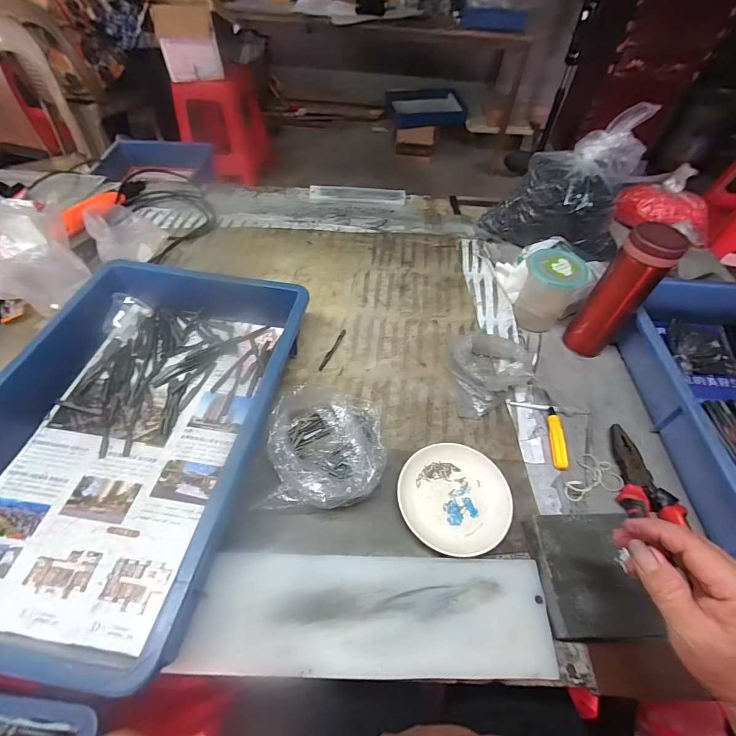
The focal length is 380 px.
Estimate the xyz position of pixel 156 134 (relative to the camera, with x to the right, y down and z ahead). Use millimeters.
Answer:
(-1149, -1266, 2070)

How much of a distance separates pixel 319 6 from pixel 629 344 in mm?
2330

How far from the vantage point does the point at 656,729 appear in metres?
0.713

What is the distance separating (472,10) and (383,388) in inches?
89.34

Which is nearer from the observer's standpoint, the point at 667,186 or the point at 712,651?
the point at 712,651

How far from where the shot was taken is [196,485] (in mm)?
409

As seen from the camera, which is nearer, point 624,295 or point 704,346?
point 624,295

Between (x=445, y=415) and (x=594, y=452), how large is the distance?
0.608 feet

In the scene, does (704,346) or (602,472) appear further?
(704,346)

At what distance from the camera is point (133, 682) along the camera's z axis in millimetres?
254

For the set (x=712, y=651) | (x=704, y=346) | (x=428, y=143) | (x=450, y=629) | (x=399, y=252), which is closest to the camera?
(x=712, y=651)

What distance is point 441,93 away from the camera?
2.379 meters

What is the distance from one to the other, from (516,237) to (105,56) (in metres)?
1.981

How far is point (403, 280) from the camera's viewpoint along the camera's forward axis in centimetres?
65.7

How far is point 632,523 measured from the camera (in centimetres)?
27.2

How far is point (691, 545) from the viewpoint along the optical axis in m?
0.242

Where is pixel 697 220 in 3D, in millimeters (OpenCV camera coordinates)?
(629, -282, 729)

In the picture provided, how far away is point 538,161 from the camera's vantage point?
26.14 inches

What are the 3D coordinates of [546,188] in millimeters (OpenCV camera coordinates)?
(298, -301, 639)

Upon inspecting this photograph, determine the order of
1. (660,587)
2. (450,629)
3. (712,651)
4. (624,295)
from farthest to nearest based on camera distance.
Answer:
(624,295), (450,629), (660,587), (712,651)

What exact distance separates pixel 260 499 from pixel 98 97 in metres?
2.103

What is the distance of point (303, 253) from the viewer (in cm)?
69.0

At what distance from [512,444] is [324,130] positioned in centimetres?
263.8
